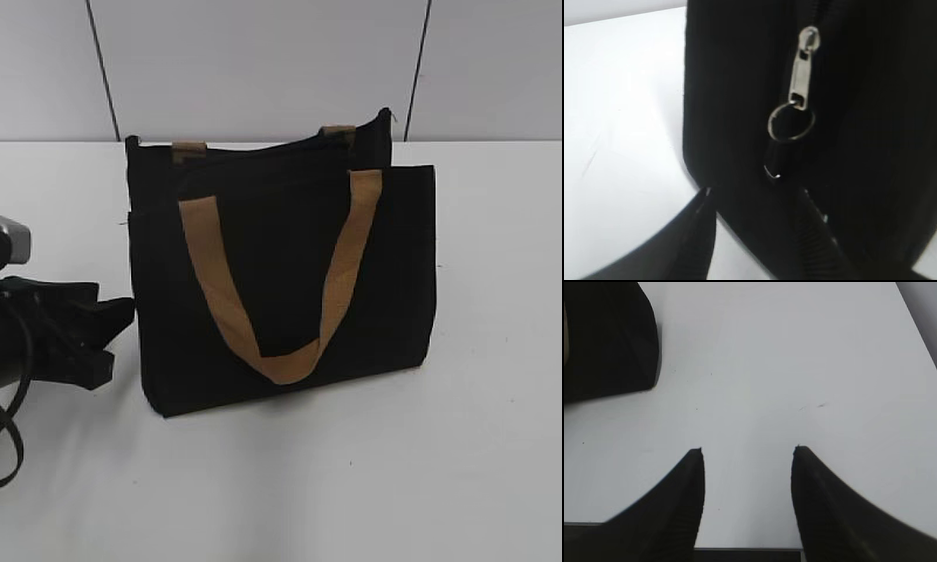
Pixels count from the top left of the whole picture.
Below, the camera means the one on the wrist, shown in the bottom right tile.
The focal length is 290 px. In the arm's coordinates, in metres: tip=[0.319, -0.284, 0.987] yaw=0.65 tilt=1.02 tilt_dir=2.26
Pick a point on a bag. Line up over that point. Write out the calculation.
Bag: pixel (608, 334)
Going straight down, the gripper lands at: (757, 551)
Gap right in the picture ≈ -0.179 m
Gap up in the picture ≈ 0.239 m
Picture right, in the arm's axes = (cos(yaw), sin(yaw)) = (cos(0.65), sin(0.65)) = (0.796, 0.605)
Picture up, in the arm's axes = (-sin(yaw), cos(yaw)) = (-0.605, 0.796)
Move = gap right × picture right + gap up × picture up = -0.179 × (0.796, 0.605) + 0.239 × (-0.605, 0.796) = (-0.287, 0.082) m
Goal = tip + move = (0.319, -0.284) + (-0.287, 0.082) = (0.032, -0.202) m
Distance to move = √((-0.287)² + 0.082²) = 0.298 m
Lined up already (within 0.02 m)? 0.298 ≥ 0.02, so no
